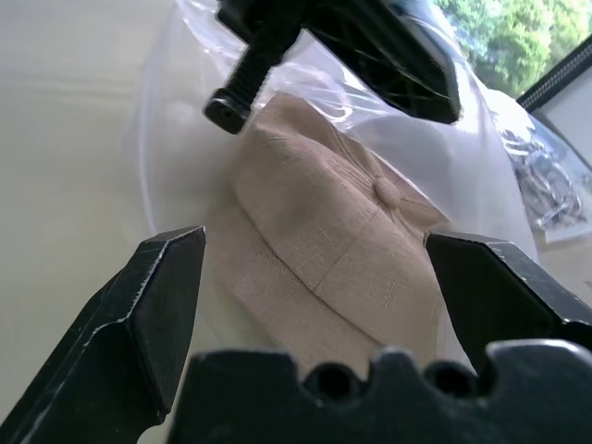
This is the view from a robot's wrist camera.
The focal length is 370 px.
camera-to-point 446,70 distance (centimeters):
13.2
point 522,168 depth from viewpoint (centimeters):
41.6
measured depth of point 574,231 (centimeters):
40.0
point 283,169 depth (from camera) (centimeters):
17.2
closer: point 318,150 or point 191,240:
point 191,240
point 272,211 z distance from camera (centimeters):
16.3
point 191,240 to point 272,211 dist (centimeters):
7.9
